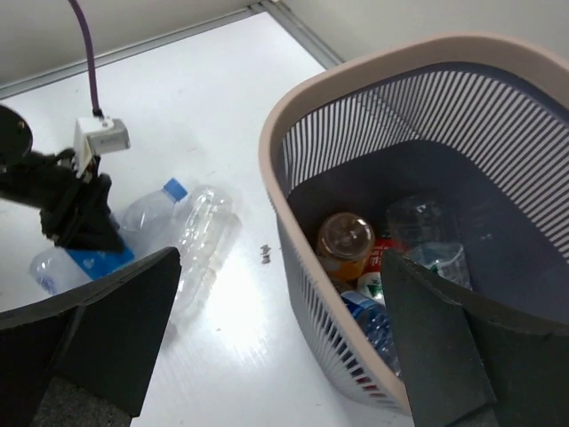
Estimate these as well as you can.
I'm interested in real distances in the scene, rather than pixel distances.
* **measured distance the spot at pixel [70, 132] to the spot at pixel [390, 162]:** 0.569 m.
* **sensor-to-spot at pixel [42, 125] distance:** 0.630 m.
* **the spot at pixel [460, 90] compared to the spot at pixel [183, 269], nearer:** The spot at pixel [460, 90].
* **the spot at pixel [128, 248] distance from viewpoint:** 0.476 m.
